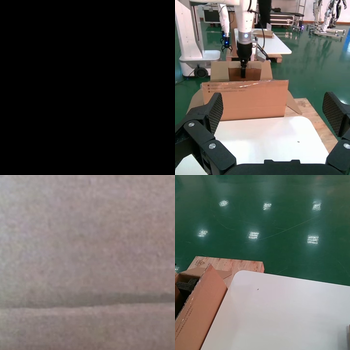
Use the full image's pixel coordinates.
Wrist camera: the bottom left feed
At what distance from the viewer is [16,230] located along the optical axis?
0.291 feet

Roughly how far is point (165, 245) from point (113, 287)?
1.6 centimetres

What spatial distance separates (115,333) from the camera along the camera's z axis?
0.099 m

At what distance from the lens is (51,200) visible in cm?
8.6

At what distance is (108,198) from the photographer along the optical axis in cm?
8.5

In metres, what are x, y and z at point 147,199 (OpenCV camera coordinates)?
(0.013, -0.014, 0.085)

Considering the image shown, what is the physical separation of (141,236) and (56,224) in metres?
0.020

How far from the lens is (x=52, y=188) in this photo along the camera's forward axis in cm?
8.5

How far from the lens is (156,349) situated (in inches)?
3.97

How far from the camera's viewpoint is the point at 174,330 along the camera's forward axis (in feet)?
0.323

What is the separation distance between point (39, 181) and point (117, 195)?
0.70 inches

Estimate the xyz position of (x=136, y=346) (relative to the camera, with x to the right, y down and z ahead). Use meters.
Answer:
(0.013, 0.022, 0.101)

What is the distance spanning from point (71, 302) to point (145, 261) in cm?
2.1

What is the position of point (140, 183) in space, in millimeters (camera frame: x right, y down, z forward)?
(12, -17, 84)

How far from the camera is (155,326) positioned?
3.86 inches

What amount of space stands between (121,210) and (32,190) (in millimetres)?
20

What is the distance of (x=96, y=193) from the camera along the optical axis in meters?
0.085
